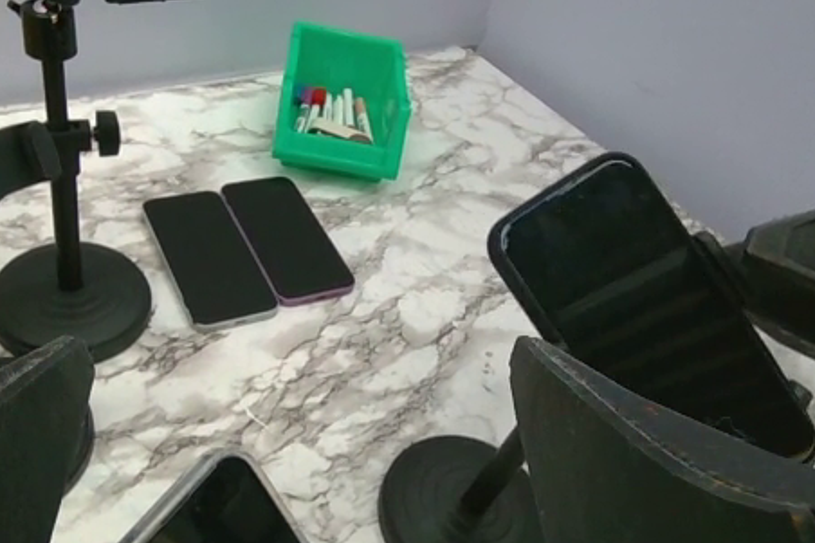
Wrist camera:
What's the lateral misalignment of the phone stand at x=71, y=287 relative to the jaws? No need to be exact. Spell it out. eighteen centimetres left
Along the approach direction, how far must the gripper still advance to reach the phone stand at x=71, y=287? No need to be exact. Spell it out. twenty-two centimetres
